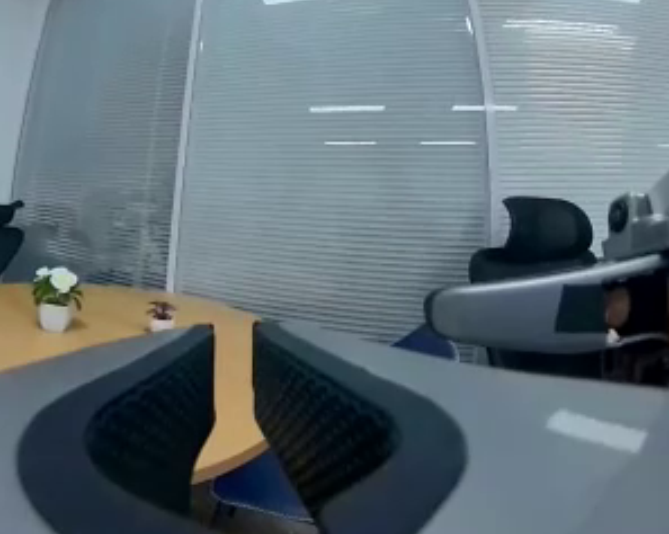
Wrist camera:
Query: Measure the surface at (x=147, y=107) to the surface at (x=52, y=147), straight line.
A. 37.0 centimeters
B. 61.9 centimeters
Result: B.
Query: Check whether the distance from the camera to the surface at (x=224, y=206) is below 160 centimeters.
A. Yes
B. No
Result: A.
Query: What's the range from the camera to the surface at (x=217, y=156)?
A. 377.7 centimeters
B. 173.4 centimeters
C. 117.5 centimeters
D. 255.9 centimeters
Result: C.
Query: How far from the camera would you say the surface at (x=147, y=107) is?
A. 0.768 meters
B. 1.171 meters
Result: B.
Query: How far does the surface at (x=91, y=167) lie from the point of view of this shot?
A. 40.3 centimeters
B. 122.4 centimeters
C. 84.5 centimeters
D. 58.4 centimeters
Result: B.
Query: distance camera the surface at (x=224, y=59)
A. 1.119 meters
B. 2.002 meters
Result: A.
